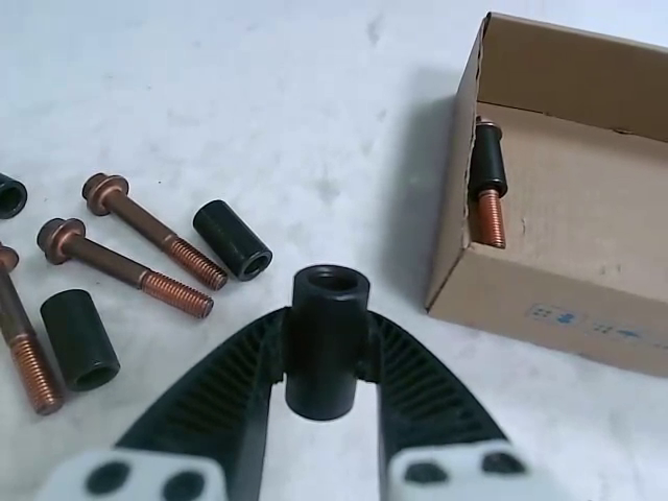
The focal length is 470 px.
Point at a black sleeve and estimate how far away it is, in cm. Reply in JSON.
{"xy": [329, 312], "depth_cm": 11.1}
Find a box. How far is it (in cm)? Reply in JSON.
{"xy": [460, 209], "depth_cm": 15.8}
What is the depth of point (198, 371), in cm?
10.3
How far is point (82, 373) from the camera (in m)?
0.153
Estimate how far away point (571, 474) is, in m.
0.150
